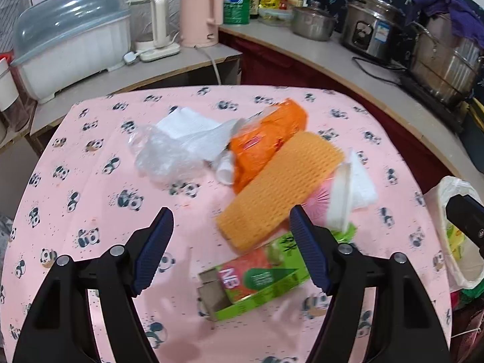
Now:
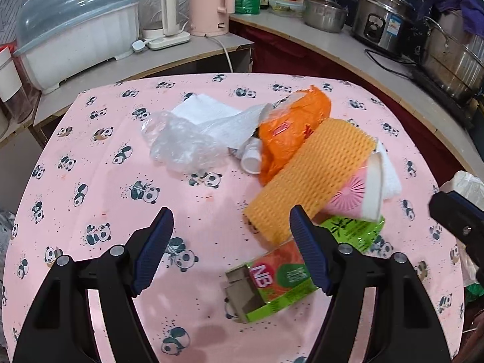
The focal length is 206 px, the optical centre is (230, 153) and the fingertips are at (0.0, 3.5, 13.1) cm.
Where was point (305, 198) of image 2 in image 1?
[270, 208]
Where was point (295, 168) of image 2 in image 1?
[263, 180]
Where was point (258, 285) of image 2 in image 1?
[226, 287]
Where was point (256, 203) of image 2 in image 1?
[227, 211]
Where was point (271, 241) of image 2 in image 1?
[239, 246]
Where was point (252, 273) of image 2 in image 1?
[221, 275]
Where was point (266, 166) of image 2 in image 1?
[239, 177]
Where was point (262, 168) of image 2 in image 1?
[235, 179]
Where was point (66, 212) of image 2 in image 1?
[60, 217]
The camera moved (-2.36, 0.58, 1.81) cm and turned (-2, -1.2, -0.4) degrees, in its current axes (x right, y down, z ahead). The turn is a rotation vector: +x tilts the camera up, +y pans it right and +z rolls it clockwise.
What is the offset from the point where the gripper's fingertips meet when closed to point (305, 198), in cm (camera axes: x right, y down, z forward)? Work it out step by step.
Same point in image 1: (270, 208)
Lens distortion: too large to triangulate
Depth ≈ 16.4 cm
Right of the camera ≈ 6.4 cm
Down from the camera ≈ 3.8 cm
Offset = (right, down, depth) - fingertips = (6.4, 3.8, 16.4) - (0.0, 3.5, 13.1) = (6.4, 0.3, 3.3) cm
Would the fingertips close on that exact spot? no
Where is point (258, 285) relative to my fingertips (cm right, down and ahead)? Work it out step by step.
Same point in image 1: (226, 287)
Lens distortion: too large to triangulate
Depth ≈ 13.9 cm
Right of the camera ≈ 2.2 cm
Down from the camera ≈ 10.6 cm
Offset = (right, down, depth) - fingertips = (2.2, 10.6, 13.9) - (0.0, 3.5, 13.1) = (2.2, 7.1, 0.8) cm
Would the fingertips close on that exact spot? no
